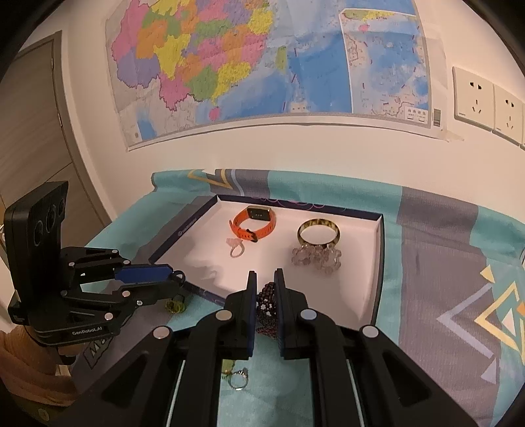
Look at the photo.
<question>With the camera at the origin and axes x forward, y right, z up, what are the coordinates of the map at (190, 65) in cm?</question>
<answer>(31.4, -16.1, 35.4)</answer>
<question>What is the position of the orange watch in cm, measured from the camera along the axes x forward, y right, z up?</question>
<answer>(33.3, -1.6, 2.4)</answer>
